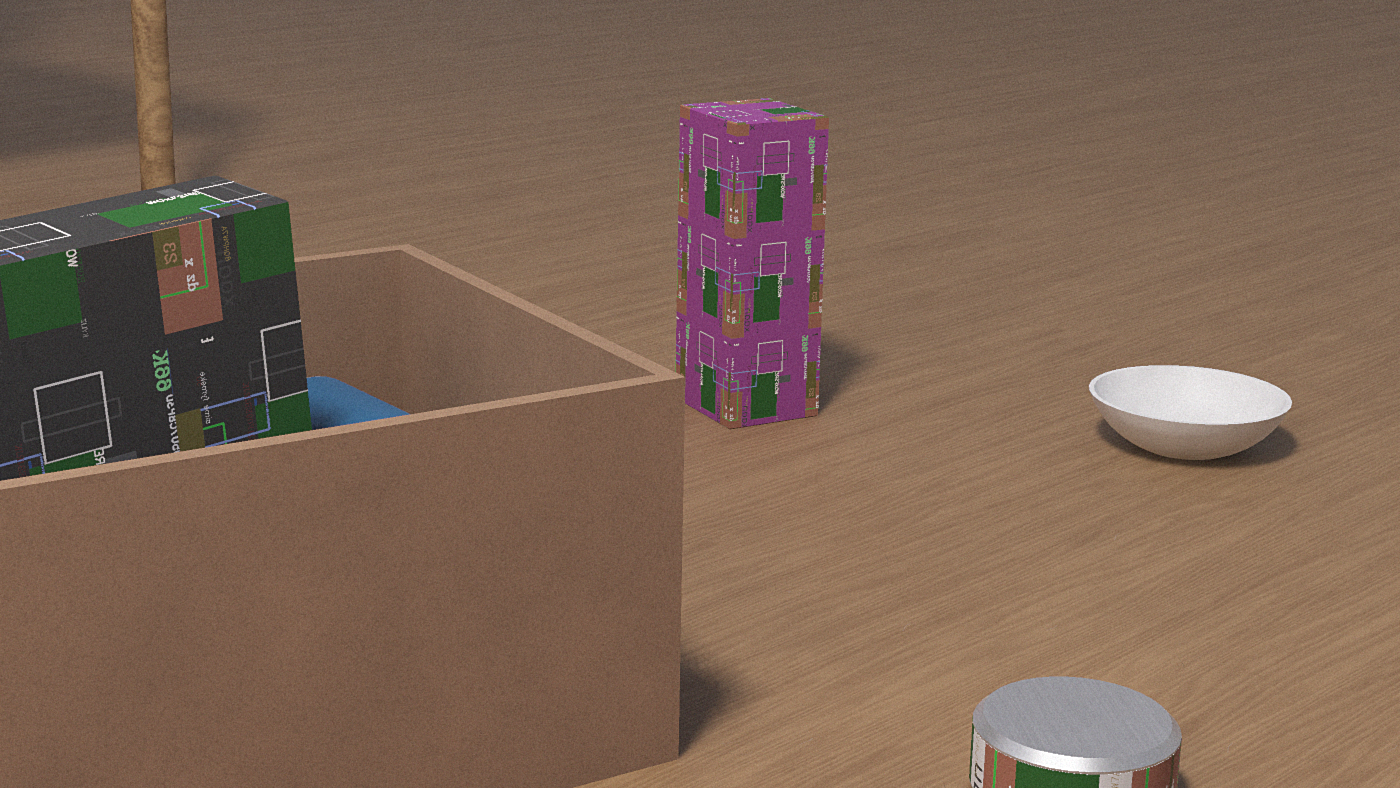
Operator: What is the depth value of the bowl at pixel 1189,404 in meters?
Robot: 1.39 metres
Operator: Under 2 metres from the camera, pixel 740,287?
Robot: yes
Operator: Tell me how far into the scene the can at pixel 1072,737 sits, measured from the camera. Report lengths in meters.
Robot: 0.89 metres
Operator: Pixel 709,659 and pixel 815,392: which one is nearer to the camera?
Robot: pixel 709,659
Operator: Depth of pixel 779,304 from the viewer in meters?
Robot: 1.36 metres
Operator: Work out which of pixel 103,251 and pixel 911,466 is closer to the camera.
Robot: pixel 103,251
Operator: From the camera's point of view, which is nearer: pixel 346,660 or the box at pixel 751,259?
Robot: pixel 346,660
